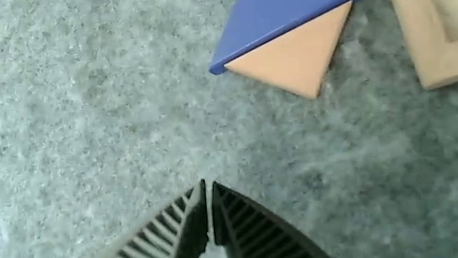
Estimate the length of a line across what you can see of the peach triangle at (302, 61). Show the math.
True size ~ 2.3 cm
Edge pixels: (288, 32), (318, 93)
Size in the image = sqrt((318 - 288)**2 + (93 - 32)**2) = 68 px
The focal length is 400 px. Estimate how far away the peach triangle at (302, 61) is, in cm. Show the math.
Distance = focal length * true size / size in the image = 400 * 2.3 / 68 = 13.5 cm
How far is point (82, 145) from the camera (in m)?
0.178
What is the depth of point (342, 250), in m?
0.132
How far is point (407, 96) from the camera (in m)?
0.129
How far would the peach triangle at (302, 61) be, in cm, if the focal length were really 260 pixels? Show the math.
Distance = focal length * true size / size in the image = 260 * 2.3 / 68 = 8.8 cm
